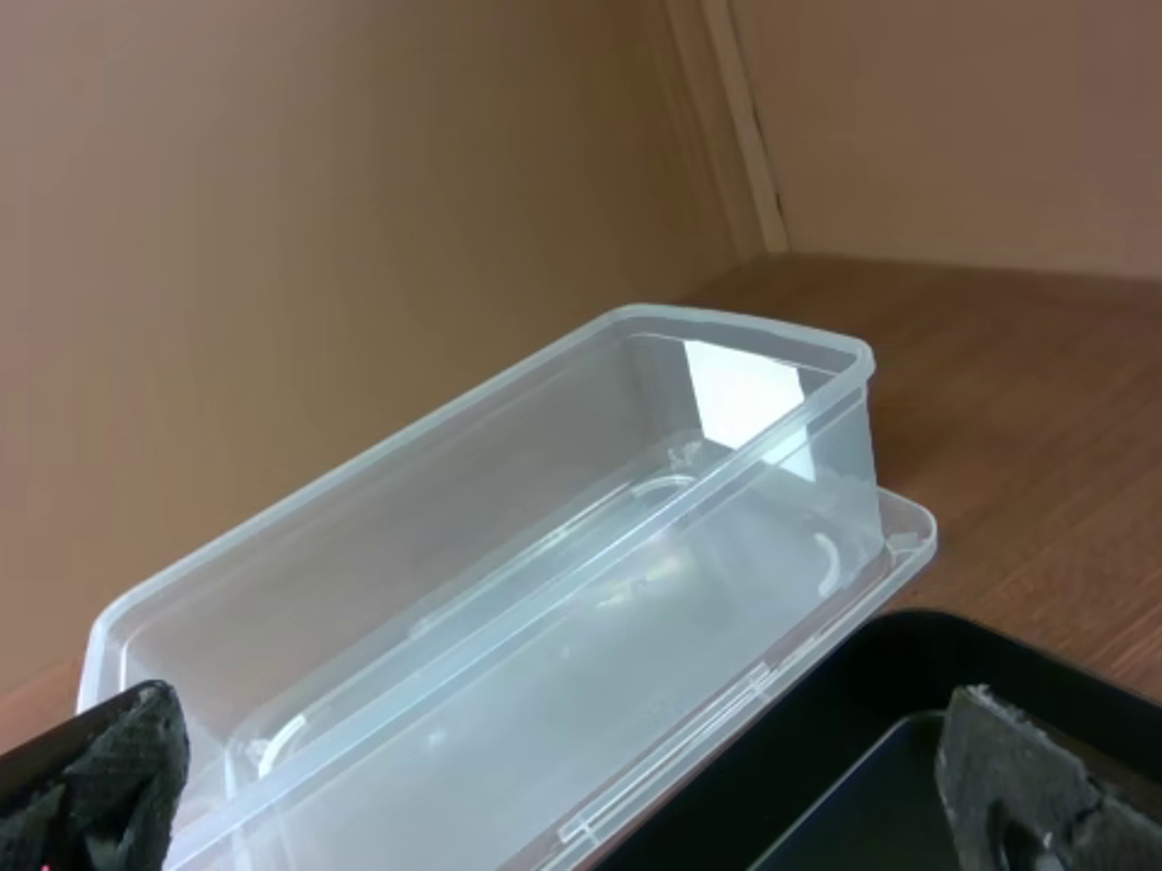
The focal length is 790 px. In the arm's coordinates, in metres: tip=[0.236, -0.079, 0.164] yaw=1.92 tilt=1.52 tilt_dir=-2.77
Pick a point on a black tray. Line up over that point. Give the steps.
Black tray: pixel (1151, 727)
Spot straight below the gripper: below the image
Offset right in the image ≈ 0.122 m
Offset up in the image ≈ 0.092 m
Image right, in the arm's axes = (cos(yaw), sin(yaw)) = (cos(1.92), sin(1.92)) = (-0.342, 0.940)
Image up, in the arm's axes = (-sin(yaw), cos(yaw)) = (-0.940, -0.342)
Move = offset right · image right + offset up · image up = 0.122 · (-0.342, 0.940) + 0.092 · (-0.940, -0.342) = (-0.128, 0.083) m
Target = tip + move = (0.236, -0.079) + (-0.128, 0.083) = (0.108, 0.004) m
Distance to move = √((-0.128)² + 0.083²) = 0.153 m
Lined up before moving (within 0.02 m)? 0.153 ≥ 0.02, so no
